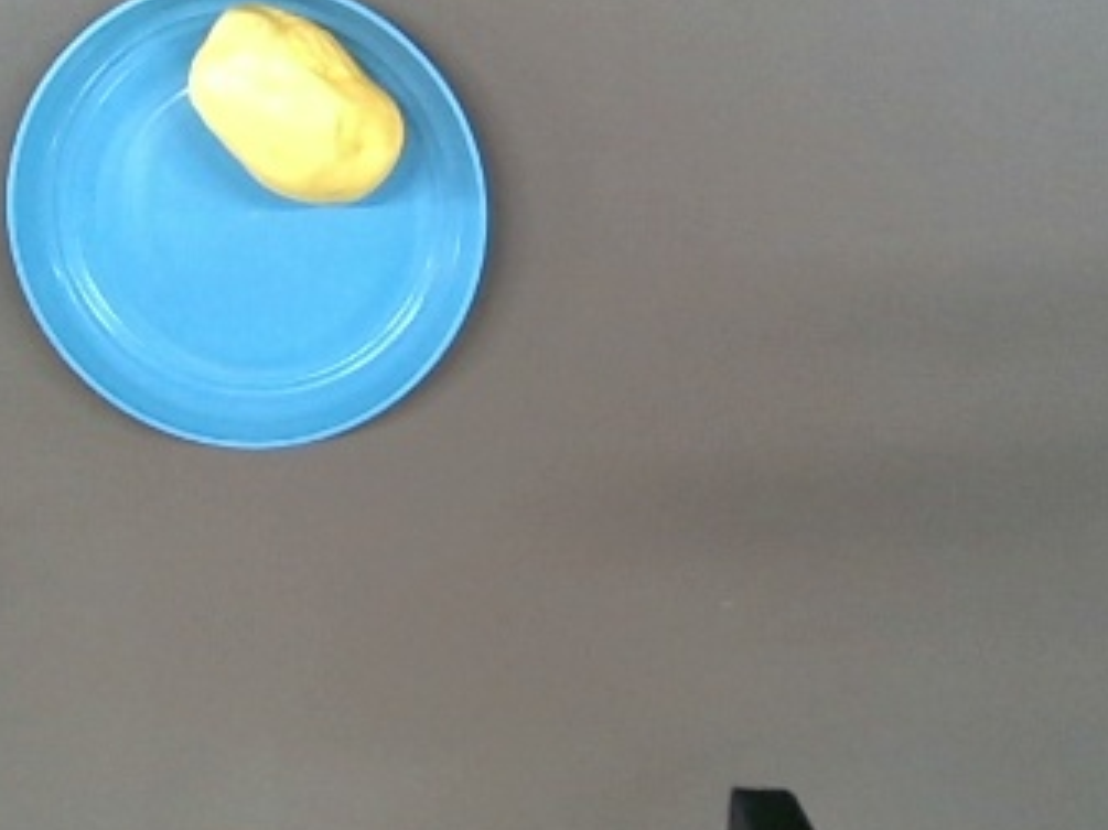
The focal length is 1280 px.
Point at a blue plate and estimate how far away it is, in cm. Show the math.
Position in the image: (246, 315)
Endpoints: (8, 209), (484, 209)
Size in the image = 484 - 8 = 476 px
Actual size ≈ 19.9 cm
Depth = focal length * actual size / size in the image = 1280 * 19.9 / 476 = 53.5 cm
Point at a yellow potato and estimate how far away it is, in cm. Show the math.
Position in the image: (282, 97)
Endpoints: (215, 27), (377, 188)
Size in the image = sqrt((377 - 215)^2 + (188 - 27)^2) = 228 px
Actual size ≈ 8.9 cm
Depth = focal length * actual size / size in the image = 1280 * 8.9 / 228 = 50.0 cm
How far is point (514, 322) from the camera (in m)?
0.57
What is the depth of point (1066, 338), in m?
0.58
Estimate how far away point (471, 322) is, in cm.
56.8
